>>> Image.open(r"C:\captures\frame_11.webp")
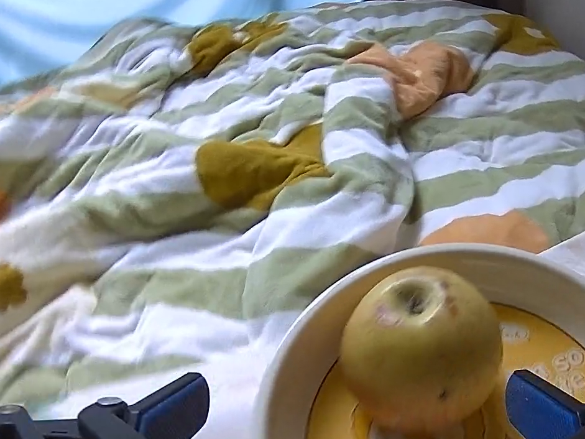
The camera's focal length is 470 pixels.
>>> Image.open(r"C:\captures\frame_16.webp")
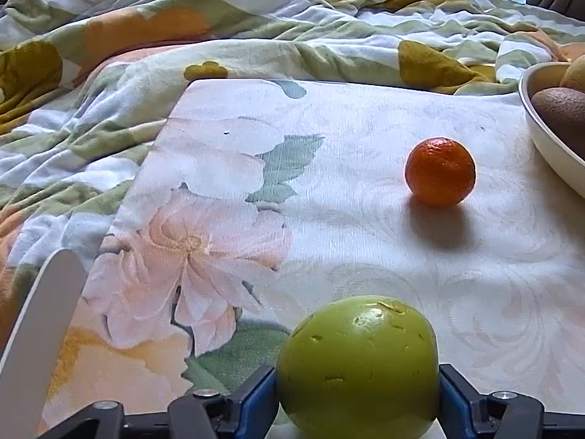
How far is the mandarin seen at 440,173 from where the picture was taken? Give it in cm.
around 22.7 centimetres
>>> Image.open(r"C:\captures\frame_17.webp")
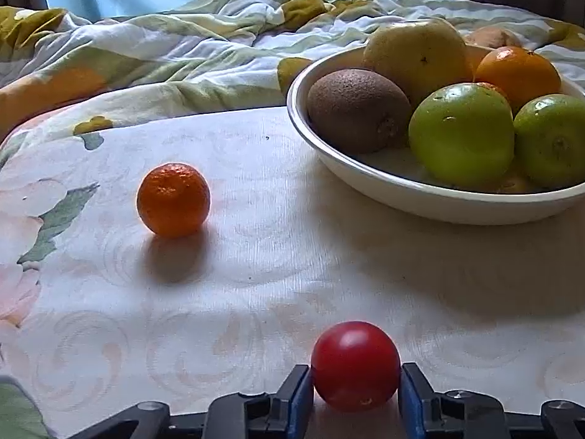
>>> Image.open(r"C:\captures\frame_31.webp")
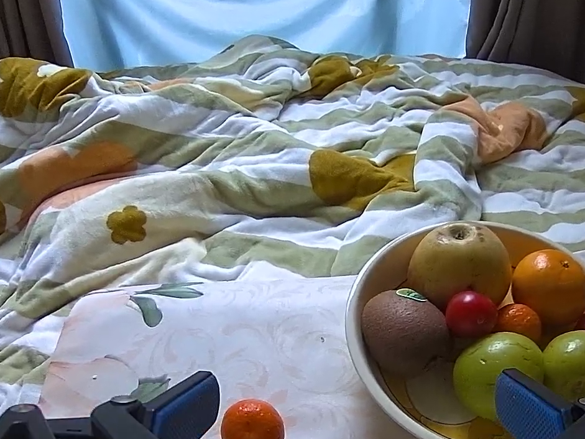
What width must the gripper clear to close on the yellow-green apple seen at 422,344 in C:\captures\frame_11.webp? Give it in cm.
around 7.0 centimetres
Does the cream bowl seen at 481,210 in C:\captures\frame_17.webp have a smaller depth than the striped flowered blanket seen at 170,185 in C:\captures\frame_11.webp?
yes
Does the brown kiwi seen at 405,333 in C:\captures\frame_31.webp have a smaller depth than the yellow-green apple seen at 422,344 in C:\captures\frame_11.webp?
no
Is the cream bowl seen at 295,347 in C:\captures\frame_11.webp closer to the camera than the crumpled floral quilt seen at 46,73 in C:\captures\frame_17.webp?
yes
